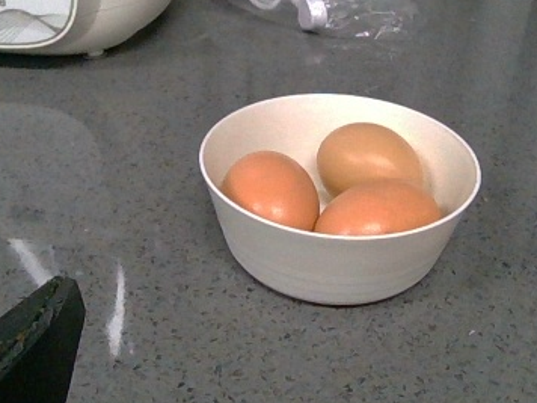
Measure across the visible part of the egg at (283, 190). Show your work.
Real size ≈ 4.2 cm
Opposite edges: (231, 166), (318, 207)
Apparent size = √((318 - 231)² + (207 - 166)²) = 96 px
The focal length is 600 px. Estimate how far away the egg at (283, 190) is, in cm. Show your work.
Depth = focal length × real size / apparent size = 600 × 4.2 / 96 = 26.2 cm
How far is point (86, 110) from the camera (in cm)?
40.0
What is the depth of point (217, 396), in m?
0.21
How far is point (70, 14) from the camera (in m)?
0.42
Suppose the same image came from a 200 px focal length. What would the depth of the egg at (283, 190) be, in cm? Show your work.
Depth = focal length × real size / apparent size = 200 × 4.2 / 96 = 8.8 cm
